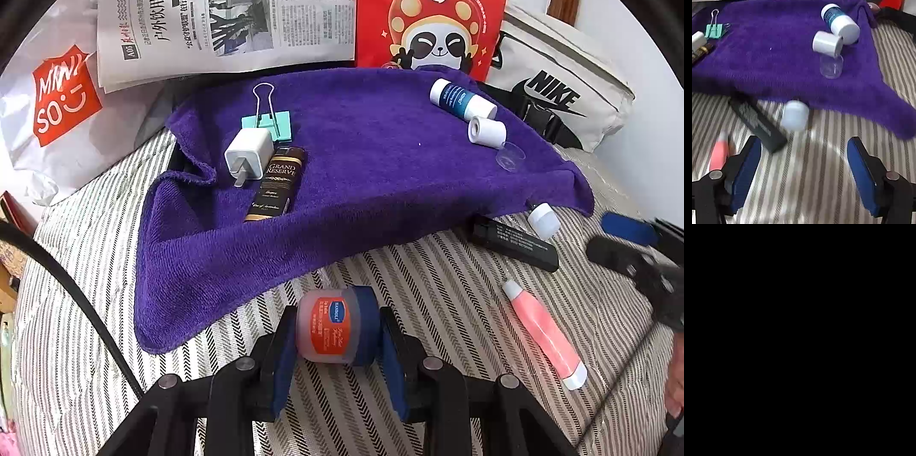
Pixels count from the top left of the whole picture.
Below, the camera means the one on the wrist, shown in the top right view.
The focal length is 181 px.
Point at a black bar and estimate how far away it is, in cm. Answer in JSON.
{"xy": [758, 124], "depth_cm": 16.5}
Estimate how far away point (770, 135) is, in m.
0.158
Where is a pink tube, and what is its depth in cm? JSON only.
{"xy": [720, 154], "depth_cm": 14.6}
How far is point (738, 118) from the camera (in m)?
0.183
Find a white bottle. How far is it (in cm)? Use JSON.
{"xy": [795, 116], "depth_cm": 15.9}
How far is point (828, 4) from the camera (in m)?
0.267
